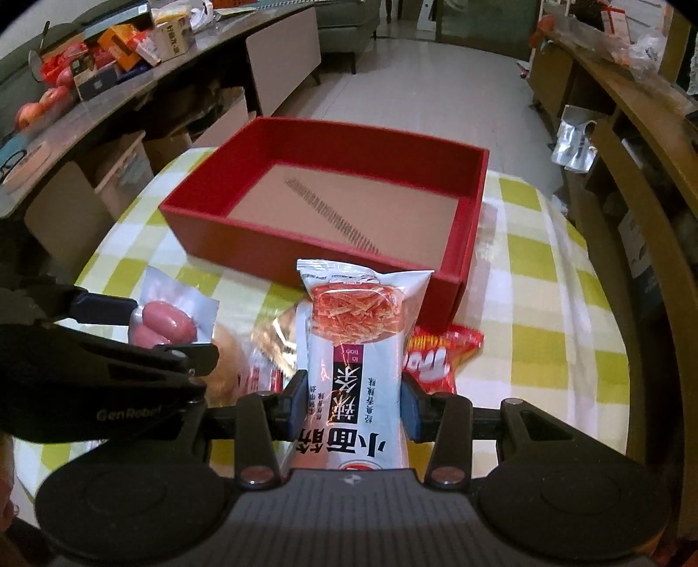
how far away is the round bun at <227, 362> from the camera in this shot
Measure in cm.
21.9 centimetres or so.
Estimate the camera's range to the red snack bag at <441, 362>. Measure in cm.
Around 21.4 centimetres.
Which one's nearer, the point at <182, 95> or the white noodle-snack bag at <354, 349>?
The white noodle-snack bag at <354, 349> is nearer.
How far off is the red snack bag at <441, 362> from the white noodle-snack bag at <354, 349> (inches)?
Around 3.9 inches, point to point.
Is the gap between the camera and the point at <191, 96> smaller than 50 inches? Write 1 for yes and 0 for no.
1
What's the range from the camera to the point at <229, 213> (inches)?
Its depth is about 14.0 inches.
